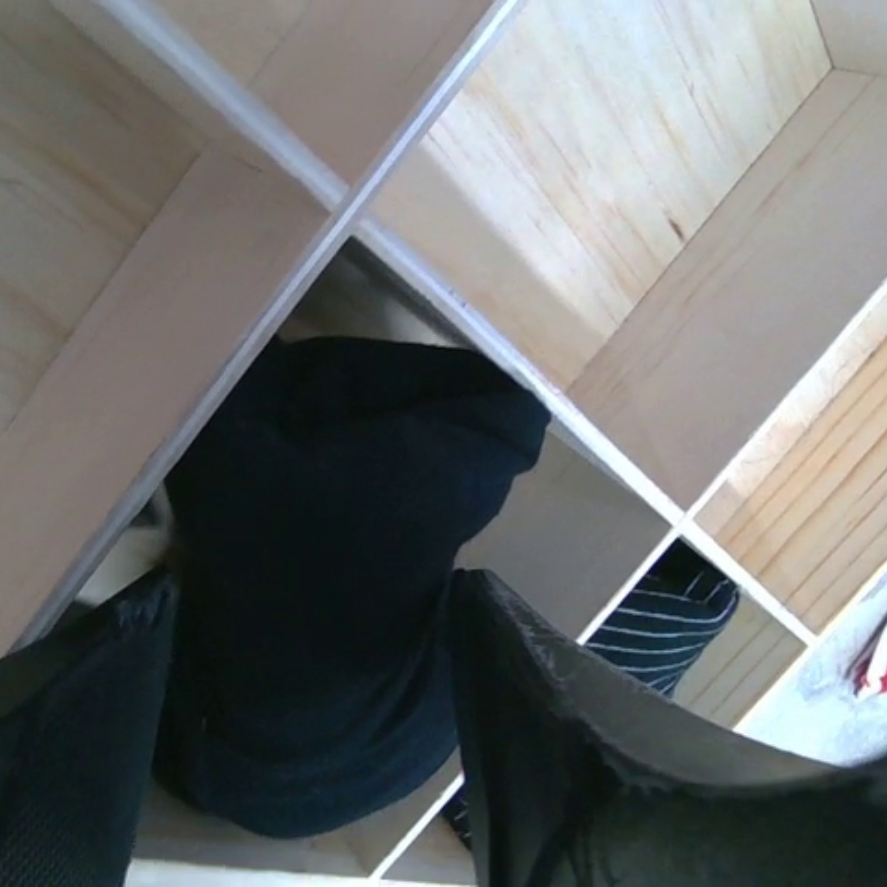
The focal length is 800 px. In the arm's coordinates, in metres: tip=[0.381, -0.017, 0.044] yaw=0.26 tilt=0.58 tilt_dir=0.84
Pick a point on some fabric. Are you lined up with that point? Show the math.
Fabric: at (361, 451)
Going straight down, the gripper lands at: (328, 585)
Offset right in the picture ≈ 0.000 m
Offset up in the picture ≈ 0.036 m
Picture right, in the arm's axes = (cos(yaw), sin(yaw)) = (cos(0.26), sin(0.26)) = (0.966, 0.257)
Picture up, in the arm's axes = (-sin(yaw), cos(yaw)) = (-0.257, 0.966)
Move = offset right × picture right + offset up × picture up = 0.000 × (0.966, 0.257) + 0.036 × (-0.257, 0.966) = (-0.009, 0.035) m
New position = tip + move = (0.381, -0.017) + (-0.009, 0.035) = (0.372, 0.018) m
Distance to move = √((-0.009)² + 0.035²) = 0.036 m
Lined up (within 0.02 m)? 0.036 ≥ 0.02, so no
